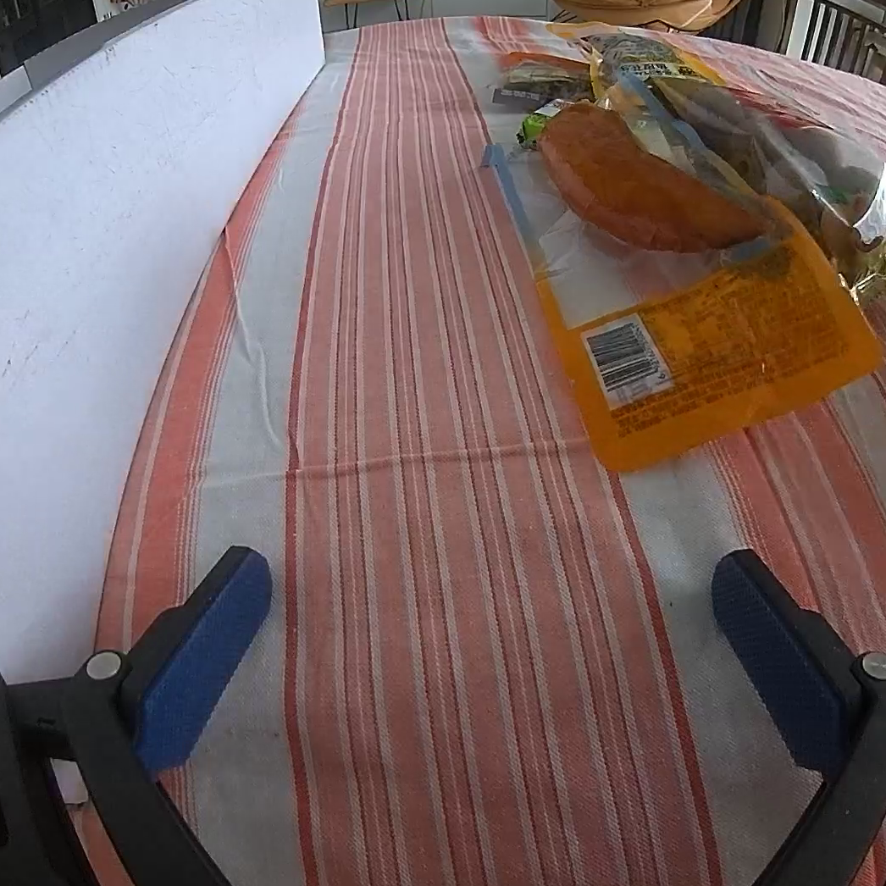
Prompt: How much jaw opening does the barcode label at (625, 357) require? (Unit: cm) Digits only.
Response: 1.8

Prompt: Distance of the barcode label at (625, 357) from the lens? (Unit: cm) Digits only.
Response: 14.0

